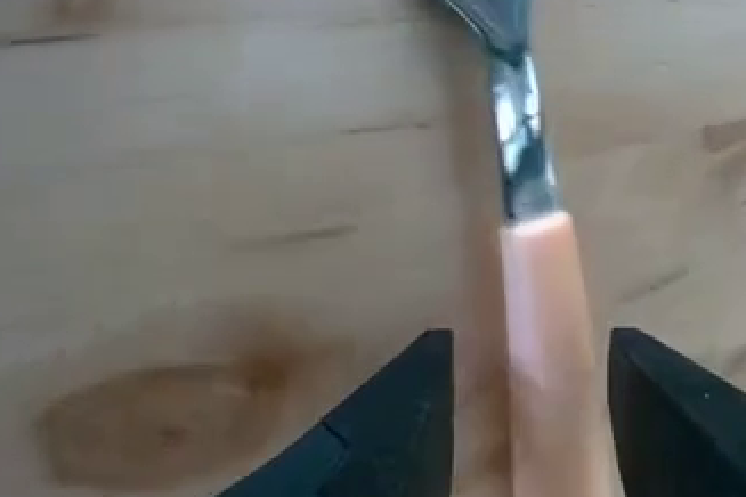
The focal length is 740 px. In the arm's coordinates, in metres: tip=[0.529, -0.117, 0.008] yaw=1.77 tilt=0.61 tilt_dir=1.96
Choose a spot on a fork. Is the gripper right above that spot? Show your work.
Fork: pixel (523, 313)
Where the gripper would land: (517, 352)
Error right in the image ≈ 0.001 m
Error up in the image ≈ 0.006 m
Image right, in the arm's axes = (cos(yaw), sin(yaw)) = (cos(1.77), sin(1.77)) = (-0.198, 0.980)
Image up, in the arm's axes = (-sin(yaw), cos(yaw)) = (-0.980, -0.198)
Move = error right × image right + error up × image up = 0.001 × (-0.198, 0.980) + 0.006 × (-0.980, -0.198) = (-0.006, 0.000) m
New position = tip + move = (0.529, -0.117) + (-0.006, 0.000) = (0.523, -0.117) m
Distance to move = √((-0.006)² + 0.000²) = 0.006 m
Lined up (within 0.02 m)? 0.006 < 0.02, so yes
